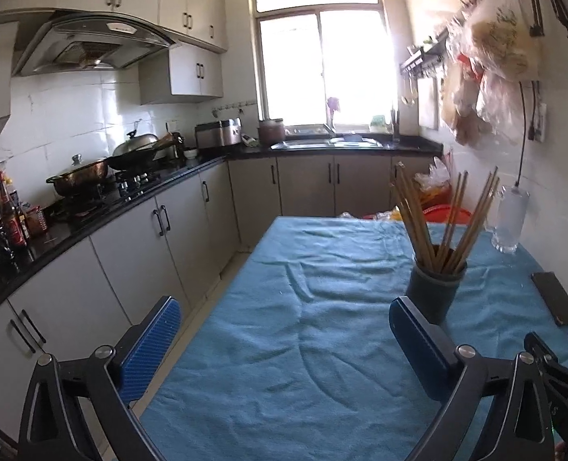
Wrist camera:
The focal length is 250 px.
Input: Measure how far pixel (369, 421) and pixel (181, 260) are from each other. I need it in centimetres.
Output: Roughly 119.2 centimetres.
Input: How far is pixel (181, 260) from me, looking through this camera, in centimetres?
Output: Depth: 120.8 centimetres.
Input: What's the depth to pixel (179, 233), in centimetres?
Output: Somewhere near 118.2 centimetres.
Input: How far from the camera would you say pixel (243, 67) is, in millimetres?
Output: Estimated at 1790 millimetres.
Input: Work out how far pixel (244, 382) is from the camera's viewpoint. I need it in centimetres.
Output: 25.4 centimetres or so.
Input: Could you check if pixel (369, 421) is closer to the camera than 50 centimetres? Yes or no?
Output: Yes
